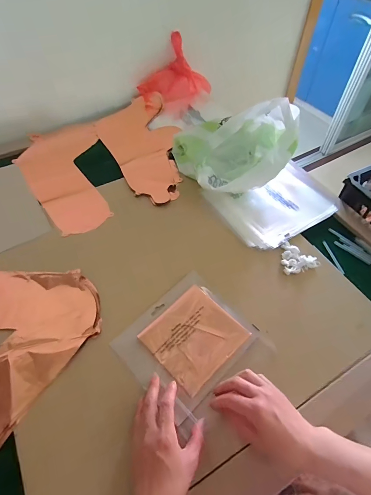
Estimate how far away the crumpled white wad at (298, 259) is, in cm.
55.9
